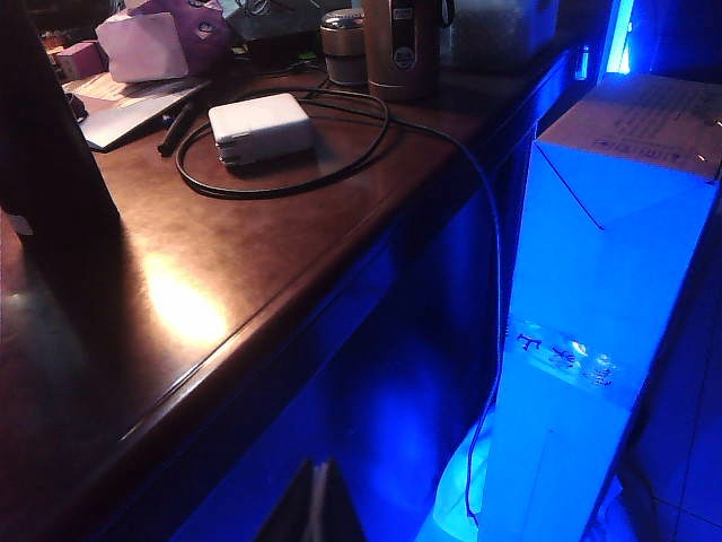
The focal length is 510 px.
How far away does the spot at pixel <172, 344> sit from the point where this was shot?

Looking through the camera, the spot at pixel <172, 344> is about 10.6 in away.

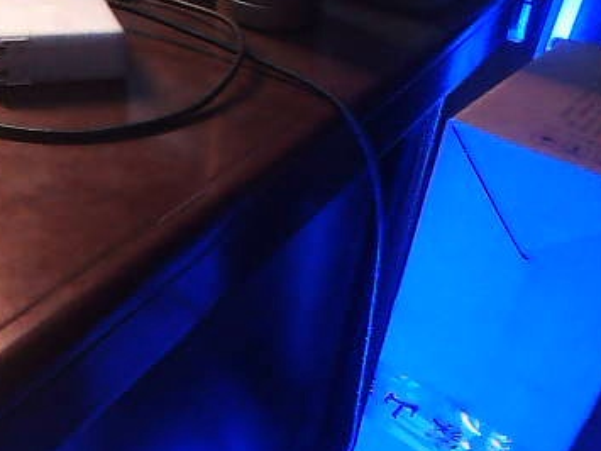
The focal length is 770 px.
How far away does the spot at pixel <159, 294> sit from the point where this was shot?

Looking through the camera, the spot at pixel <159, 294> is about 12.4 in away.

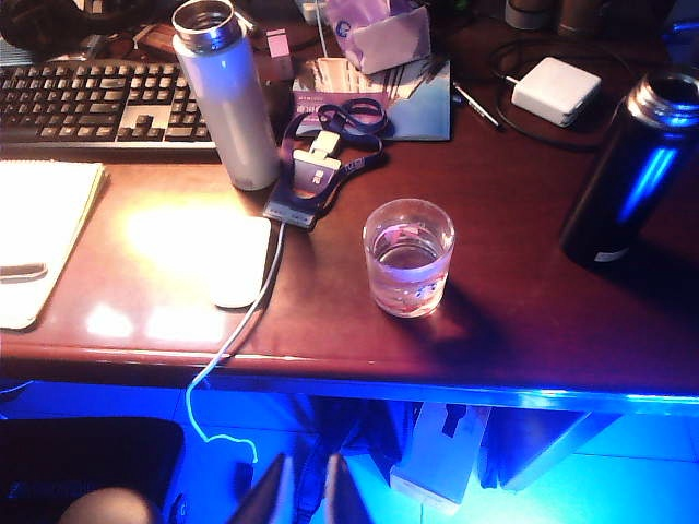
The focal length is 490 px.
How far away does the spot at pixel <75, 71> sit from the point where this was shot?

Looking through the camera, the spot at pixel <75, 71> is about 25.8 in away.

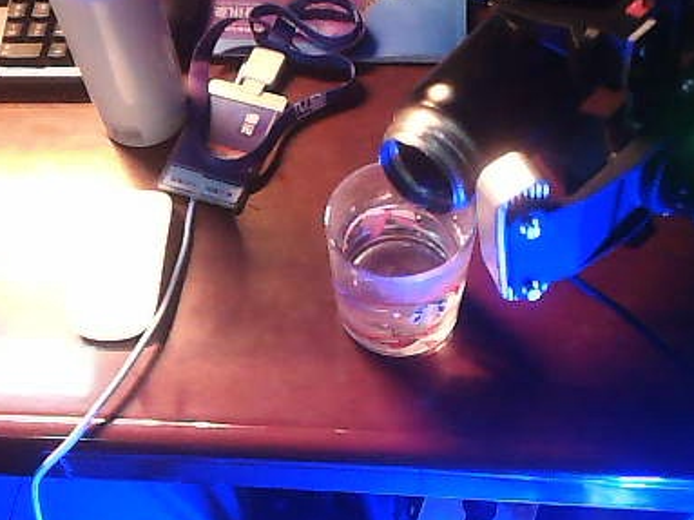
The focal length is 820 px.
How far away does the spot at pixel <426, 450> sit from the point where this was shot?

Looking through the camera, the spot at pixel <426, 450> is about 18.0 in away.

